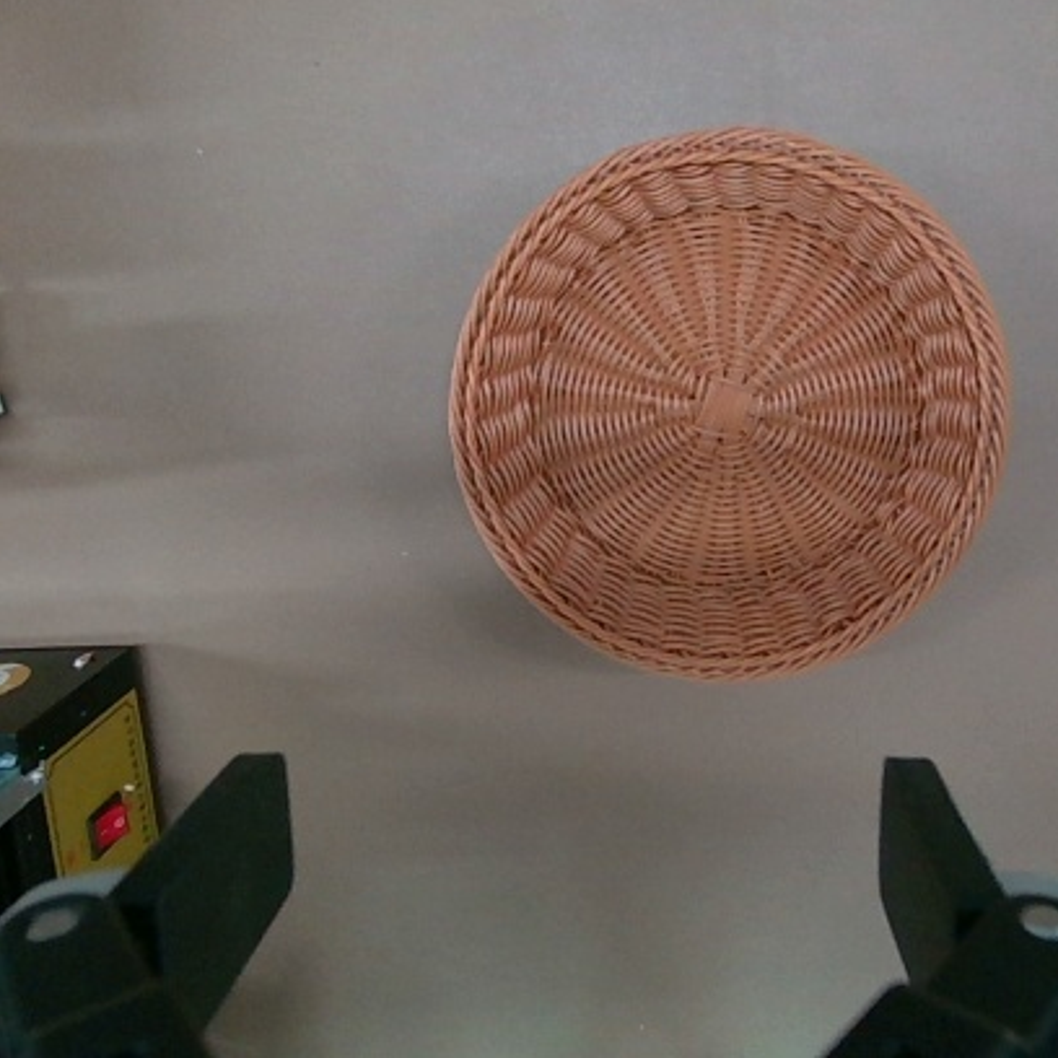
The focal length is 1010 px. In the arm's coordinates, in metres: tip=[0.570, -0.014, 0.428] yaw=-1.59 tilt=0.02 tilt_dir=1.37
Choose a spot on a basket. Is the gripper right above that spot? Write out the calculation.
Basket: at (727, 411)
Spot straight below the gripper: (655, 423)
Offset right in the image ≈ 0.041 m
Offset up in the image ≈ 0.007 m
Image right, in the arm's axes = (cos(yaw), sin(yaw)) = (cos(-1.59), sin(-1.59)) = (-0.019, -1.000)
Image up, in the arm's axes = (-sin(yaw), cos(yaw)) = (1.000, -0.019)
Move = offset right × image right + offset up × image up = 0.041 × (-0.019, -1.000) + 0.007 × (1.000, -0.019) = (0.006, -0.041) m
New position = tip + move = (0.570, -0.014) + (0.006, -0.041) = (0.576, -0.055) m
Distance to move = √(0.006² + (-0.041)²) = 0.041 m
Lined up (within 0.02 m)? 0.041 ≥ 0.02, so no
